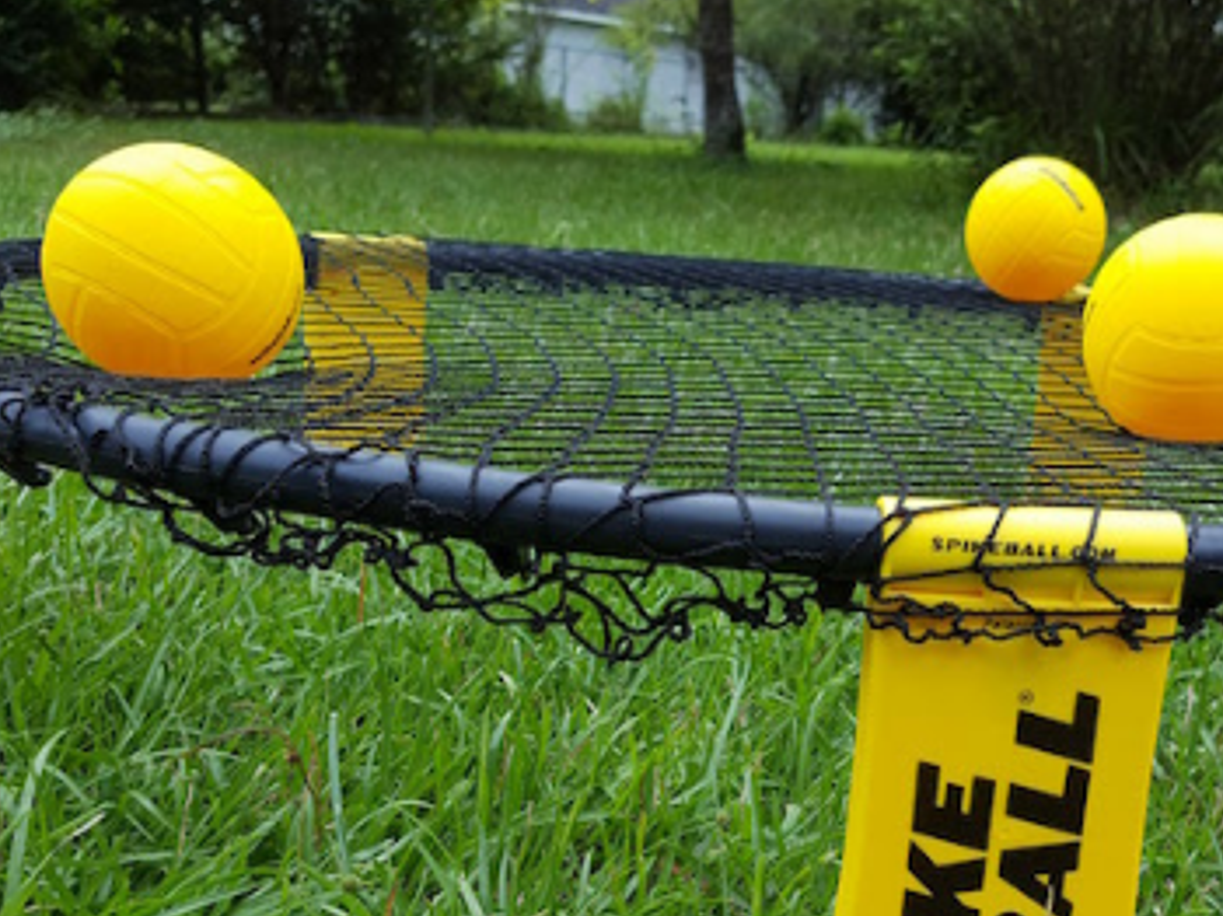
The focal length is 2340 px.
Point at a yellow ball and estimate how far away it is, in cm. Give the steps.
Pixel: (172, 263)
Edge pixels: (50, 218), (295, 312)
Span in pixels = √((295 − 50)² + (312 − 218)²) = 262 px
True span ≈ 9.6 cm
Distance from the camera = focal length × true span / span in pixels = 2340 × 9.6 / 262 = 85.7 cm
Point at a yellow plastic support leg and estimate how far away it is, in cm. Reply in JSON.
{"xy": [997, 819], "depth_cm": 69.5}
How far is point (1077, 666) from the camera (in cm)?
68.2
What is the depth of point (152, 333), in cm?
86.2
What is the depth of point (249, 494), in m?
0.686
